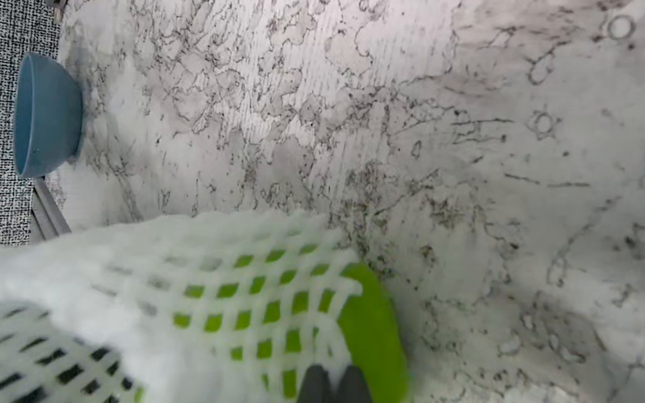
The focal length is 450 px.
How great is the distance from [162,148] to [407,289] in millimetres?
214

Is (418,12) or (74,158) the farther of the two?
(74,158)

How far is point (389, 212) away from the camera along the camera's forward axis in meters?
0.156

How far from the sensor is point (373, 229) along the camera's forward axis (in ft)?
0.530

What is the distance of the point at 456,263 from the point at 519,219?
2.4 centimetres

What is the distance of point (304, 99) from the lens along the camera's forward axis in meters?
0.190

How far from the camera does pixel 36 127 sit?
42.0 cm

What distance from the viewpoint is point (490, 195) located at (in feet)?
0.416

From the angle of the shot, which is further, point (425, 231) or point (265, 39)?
point (265, 39)

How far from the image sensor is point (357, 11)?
16.4 cm

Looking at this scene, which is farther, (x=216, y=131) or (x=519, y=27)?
(x=216, y=131)

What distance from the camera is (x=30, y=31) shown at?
58.6 cm

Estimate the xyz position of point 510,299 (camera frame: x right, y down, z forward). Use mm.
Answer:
(52, 24, 124)

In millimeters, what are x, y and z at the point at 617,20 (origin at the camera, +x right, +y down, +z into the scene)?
(71, -40, 99)

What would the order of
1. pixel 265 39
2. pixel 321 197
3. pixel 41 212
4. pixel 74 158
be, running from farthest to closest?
pixel 41 212
pixel 74 158
pixel 265 39
pixel 321 197

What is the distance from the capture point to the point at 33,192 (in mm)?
647

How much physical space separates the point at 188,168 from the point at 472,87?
19.2cm

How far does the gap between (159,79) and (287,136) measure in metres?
0.157

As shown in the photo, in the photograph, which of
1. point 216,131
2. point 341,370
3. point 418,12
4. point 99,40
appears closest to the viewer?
point 341,370

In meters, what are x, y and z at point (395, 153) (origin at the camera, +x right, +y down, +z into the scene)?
(0.026, -0.016, 0.153)

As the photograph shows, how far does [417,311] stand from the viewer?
0.148 metres
